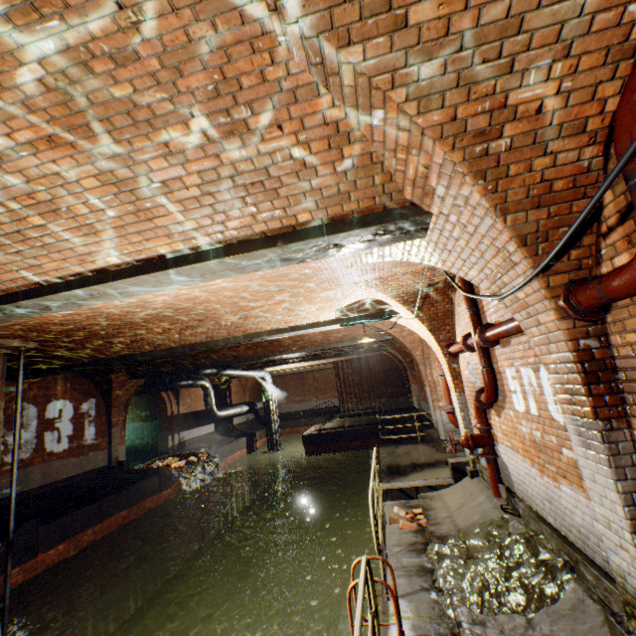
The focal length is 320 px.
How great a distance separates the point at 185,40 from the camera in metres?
1.75

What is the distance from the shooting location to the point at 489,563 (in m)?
3.90

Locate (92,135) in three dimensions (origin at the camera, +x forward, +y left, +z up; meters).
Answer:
(2.22, 1.57, 1.27)

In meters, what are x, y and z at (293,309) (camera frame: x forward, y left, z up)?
(7.46, 0.57, 0.20)

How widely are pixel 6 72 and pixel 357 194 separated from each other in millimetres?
2425

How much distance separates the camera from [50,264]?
349 centimetres

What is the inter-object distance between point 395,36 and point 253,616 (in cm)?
1649

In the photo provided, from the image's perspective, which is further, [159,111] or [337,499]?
[337,499]

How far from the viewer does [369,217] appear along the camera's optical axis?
319cm

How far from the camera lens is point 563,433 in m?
3.44

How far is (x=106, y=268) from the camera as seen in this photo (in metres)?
3.63

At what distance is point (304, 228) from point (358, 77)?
150 centimetres

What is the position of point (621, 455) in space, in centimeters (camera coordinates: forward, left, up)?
(249, -237, -108)

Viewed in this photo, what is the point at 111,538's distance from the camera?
11.2 metres

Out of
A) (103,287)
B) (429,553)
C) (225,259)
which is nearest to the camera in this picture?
(225,259)

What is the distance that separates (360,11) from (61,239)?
325 centimetres

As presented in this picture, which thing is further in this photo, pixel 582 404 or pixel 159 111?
pixel 582 404

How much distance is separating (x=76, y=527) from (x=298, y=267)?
11.5m

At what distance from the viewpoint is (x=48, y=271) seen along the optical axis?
359 cm

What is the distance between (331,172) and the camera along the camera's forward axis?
2.71m

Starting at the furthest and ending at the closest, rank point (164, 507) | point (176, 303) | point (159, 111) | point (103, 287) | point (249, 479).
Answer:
point (249, 479) → point (164, 507) → point (176, 303) → point (103, 287) → point (159, 111)

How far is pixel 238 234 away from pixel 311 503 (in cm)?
2015

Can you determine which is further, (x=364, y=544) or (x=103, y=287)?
(x=364, y=544)
